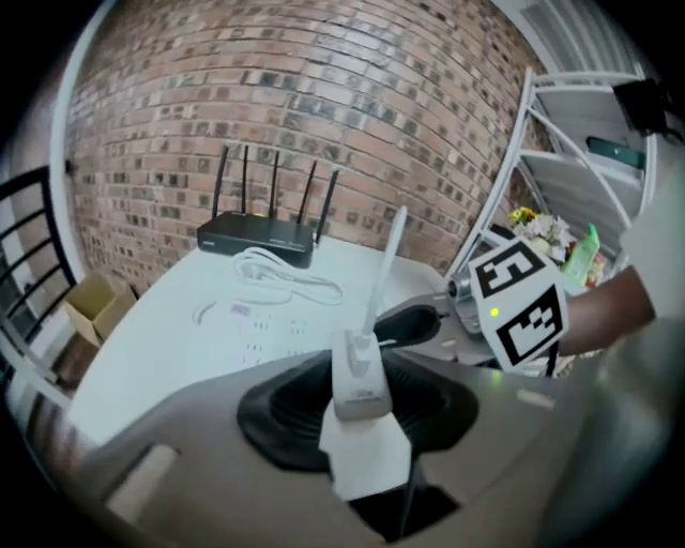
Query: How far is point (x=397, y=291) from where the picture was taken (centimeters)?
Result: 40.2 centimeters
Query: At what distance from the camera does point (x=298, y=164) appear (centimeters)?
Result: 41.9 centimeters
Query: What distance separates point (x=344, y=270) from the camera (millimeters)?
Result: 398 millimeters
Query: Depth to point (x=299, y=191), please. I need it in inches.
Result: 18.2 inches
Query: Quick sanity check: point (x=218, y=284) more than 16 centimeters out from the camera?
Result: Yep
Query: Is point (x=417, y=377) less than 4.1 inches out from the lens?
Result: Yep
